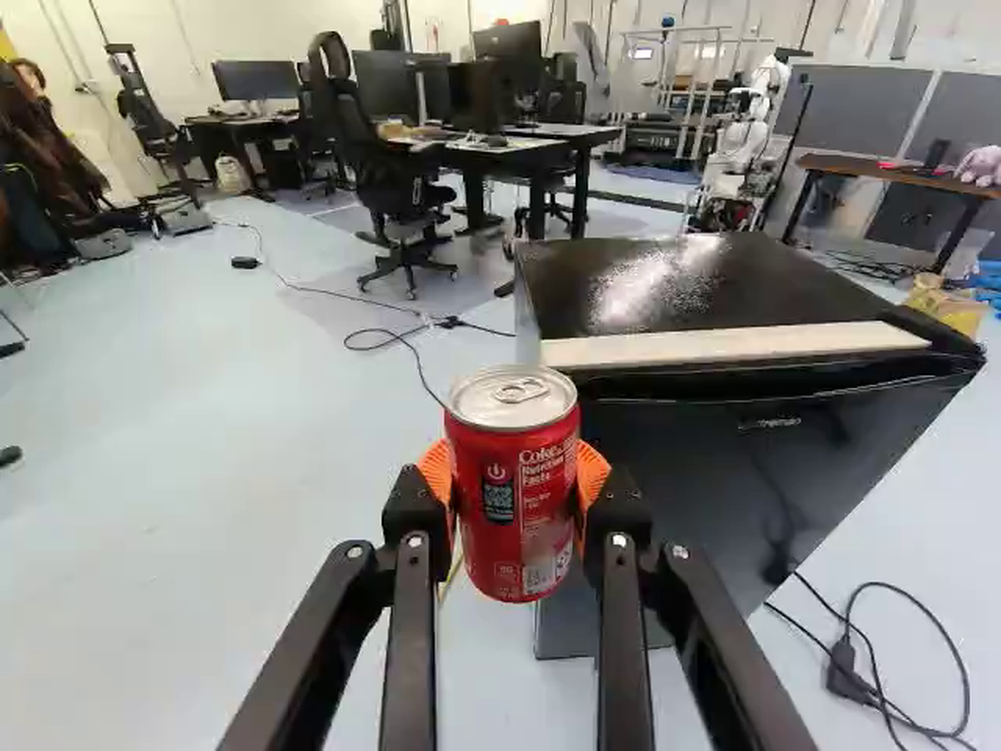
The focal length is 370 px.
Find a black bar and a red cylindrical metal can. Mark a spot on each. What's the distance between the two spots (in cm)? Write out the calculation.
Black bar: pixel (409, 728), depth ≈ 7.9 cm
Red cylindrical metal can: pixel (512, 418), depth ≈ 14.7 cm
Difference in the image plane ≈ 6.5 cm
Depth difference = 14.7 - 7.9 = 6.8 cm
Total distance = √(difference in the image plane² + depth difference²) = √(6.5² + 6.8²) = 9.4 cm
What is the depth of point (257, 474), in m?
1.236
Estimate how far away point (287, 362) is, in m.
1.747
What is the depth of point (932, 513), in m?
1.137
